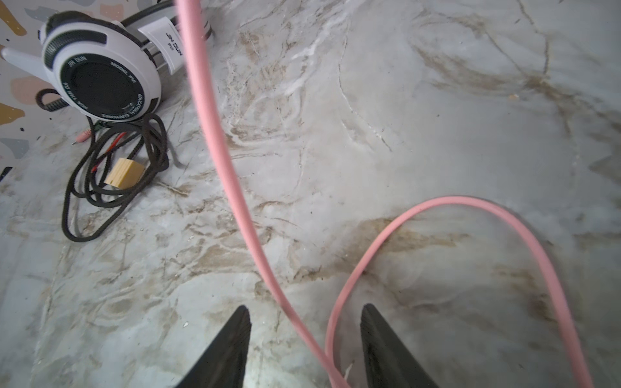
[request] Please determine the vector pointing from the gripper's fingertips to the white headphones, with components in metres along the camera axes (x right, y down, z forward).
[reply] (-0.204, -0.172, 0.121)
